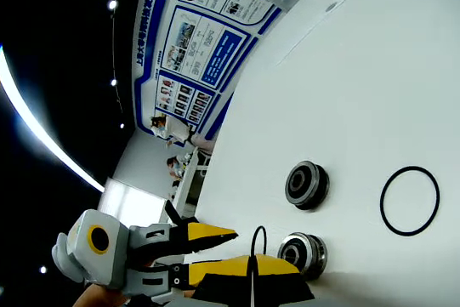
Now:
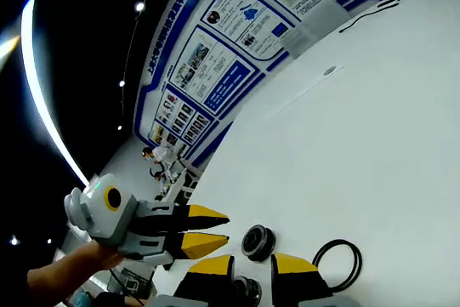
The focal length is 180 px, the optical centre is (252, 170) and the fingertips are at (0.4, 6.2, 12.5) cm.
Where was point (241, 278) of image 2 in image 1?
[296, 235]
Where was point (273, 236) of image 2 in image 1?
[325, 173]
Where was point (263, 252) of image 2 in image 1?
[316, 195]
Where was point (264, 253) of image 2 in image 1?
[319, 197]
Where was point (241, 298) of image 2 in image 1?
[302, 263]
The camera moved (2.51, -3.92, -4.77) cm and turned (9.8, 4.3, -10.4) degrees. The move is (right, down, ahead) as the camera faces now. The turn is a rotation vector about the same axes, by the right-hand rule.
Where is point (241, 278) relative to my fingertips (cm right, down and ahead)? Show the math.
Match in image 1: (296, 235)
Lens distortion: too large to triangulate
Estimated depth ≈ 17.1 cm
Right of the camera ≈ -1.3 cm
Down from the camera ≈ 11.7 cm
Offset = (right, down, depth) - fingertips = (-1.3, 11.7, 17.1) - (0.4, 6.2, 12.5) = (-1.7, 5.5, 4.6) cm
Between the fingers? no
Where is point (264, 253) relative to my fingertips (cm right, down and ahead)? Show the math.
Match in image 1: (319, 197)
Lens distortion: small
With the camera's turn undone = (319, 197) rotated by (-9.8, -4.3, 10.4) degrees = (298, 239)
Shift in x = 298 - 264 = 34 px
Pixels from centre = 298 - 252 = 46 px
Depth = (focal length × move right - pixels from centre × move ahead) / shift = (180 × 2.51 - 46 × (-4.77)) / 34 = (451.8 - (-219.42)) / 34 = 671.22 / 34 = 19.7 cm
Right of the camera ≈ 1.4 cm
Down from the camera ≈ 9.8 cm
Offset = (right, down, depth) - fingertips = (1.4, 9.8, 19.7) - (0.4, 6.2, 12.5) = (1.0, 3.6, 7.2) cm
Between the fingers? no
